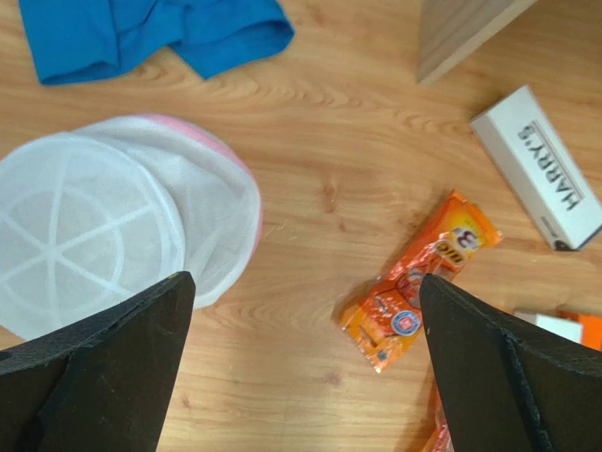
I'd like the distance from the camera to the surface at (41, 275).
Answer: 27.6 cm
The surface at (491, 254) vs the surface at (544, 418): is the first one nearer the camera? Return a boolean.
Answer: false
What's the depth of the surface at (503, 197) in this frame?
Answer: 43.0 cm
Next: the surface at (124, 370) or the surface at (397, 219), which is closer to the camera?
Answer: the surface at (124, 370)
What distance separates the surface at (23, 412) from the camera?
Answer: 6.1 cm
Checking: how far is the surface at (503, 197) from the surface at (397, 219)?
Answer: 12.6 cm
